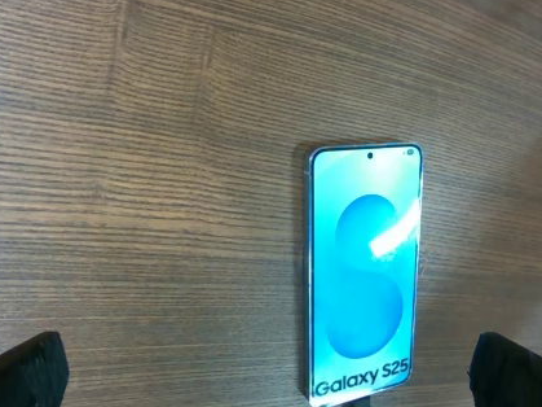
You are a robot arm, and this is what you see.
Q1. Does the camera see the spot at pixel <127, 112> from a shorter distance than the spot at pixel <461, 4>? Answer yes or no.
A1. Yes.

Q2. What's the distance to the spot at pixel <528, 116> from the camera position?
A2. 27.3 cm.

Q3. What distance is the spot at pixel <430, 227> from the camera at?
A3. 25.3 cm.

Q4. Straight-line distance, the spot at pixel <208, 309> to the spot at pixel <298, 316>?
A4. 5.1 cm.

Q5. please estimate depth for the spot at pixel <364, 329>
A5. 23.4 cm.

Q6. How far is the spot at pixel <298, 316> from where the picture was taken?
A6. 22.6 cm.

